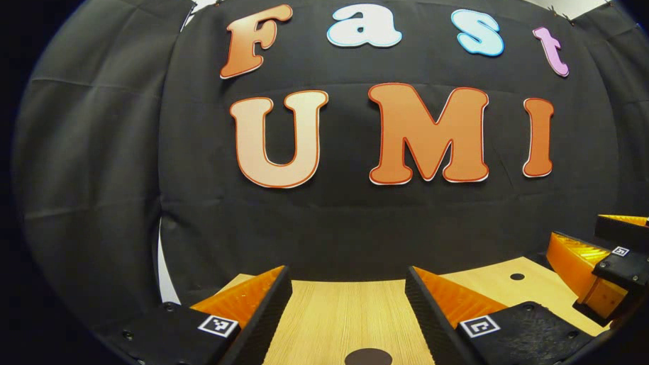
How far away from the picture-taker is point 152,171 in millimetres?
633

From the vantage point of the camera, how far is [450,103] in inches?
23.21

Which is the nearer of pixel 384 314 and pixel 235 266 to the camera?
pixel 384 314

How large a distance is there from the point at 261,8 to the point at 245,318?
3.650 ft

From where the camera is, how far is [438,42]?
1.887 ft

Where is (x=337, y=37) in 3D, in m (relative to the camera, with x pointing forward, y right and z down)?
(0.621, 0.029, -0.556)

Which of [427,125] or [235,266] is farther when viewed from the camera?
[235,266]

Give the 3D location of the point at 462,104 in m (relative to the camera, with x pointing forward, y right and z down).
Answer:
(0.583, 0.435, -0.279)

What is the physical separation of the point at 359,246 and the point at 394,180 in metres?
0.272

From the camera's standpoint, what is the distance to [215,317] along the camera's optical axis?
80 millimetres

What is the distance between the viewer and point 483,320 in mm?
61

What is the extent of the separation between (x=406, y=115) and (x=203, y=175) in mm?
723

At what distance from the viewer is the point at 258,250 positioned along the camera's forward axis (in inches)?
29.71

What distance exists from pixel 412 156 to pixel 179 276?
0.959 m

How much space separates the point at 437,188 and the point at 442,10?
0.806 meters

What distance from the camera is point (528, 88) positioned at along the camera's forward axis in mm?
538

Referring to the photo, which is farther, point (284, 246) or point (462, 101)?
point (284, 246)

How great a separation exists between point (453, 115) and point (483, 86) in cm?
20.3

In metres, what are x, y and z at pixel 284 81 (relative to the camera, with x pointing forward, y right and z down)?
(0.665, -0.137, -0.368)

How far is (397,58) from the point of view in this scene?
0.604 meters

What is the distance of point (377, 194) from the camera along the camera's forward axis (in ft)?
2.207
